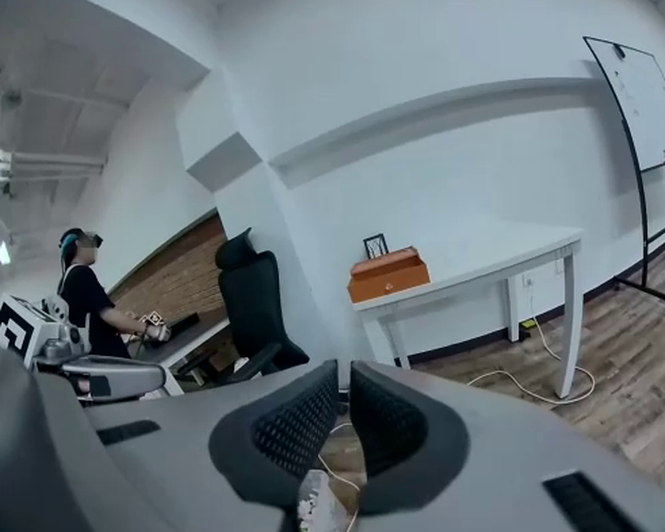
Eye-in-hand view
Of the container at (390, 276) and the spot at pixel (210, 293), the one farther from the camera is the spot at pixel (210, 293).
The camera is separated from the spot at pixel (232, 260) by 1.14m.
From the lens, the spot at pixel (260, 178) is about 1.10m away.
